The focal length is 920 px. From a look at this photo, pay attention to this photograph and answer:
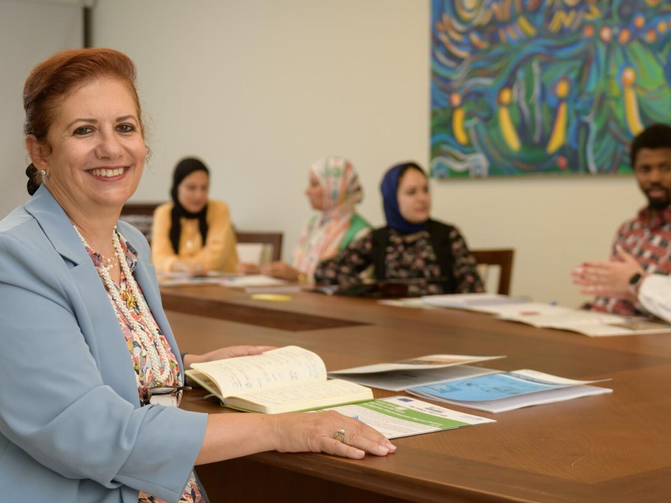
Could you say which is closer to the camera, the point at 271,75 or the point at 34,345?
the point at 34,345

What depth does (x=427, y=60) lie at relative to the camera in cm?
487

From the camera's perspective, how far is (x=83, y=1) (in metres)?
7.32

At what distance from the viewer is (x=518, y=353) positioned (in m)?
2.04

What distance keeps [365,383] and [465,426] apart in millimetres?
322

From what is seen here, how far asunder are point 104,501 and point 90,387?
0.56 feet

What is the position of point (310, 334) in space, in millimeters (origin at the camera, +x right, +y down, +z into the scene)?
(-62, 207, 2310)

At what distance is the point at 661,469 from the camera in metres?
1.14

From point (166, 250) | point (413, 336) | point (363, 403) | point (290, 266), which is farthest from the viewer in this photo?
point (166, 250)

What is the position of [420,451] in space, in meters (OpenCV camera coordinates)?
(0.11, 0.26, 1.21)

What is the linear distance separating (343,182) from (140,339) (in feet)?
10.8

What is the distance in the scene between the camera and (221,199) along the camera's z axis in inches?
254

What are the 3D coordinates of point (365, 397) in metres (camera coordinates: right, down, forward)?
(0.05, 0.24, 1.52)

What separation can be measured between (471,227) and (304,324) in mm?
2183

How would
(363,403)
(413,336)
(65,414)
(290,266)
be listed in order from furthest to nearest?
(290,266)
(413,336)
(363,403)
(65,414)

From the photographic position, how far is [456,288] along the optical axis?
12.5ft

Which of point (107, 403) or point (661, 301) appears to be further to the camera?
point (661, 301)

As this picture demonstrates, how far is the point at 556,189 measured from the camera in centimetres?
433

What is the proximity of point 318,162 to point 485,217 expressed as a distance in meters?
0.89

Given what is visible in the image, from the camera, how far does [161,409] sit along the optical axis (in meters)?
1.22

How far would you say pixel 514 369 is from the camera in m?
1.83

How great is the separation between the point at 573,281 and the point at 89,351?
1841 mm

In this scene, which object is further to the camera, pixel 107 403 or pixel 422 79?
pixel 422 79
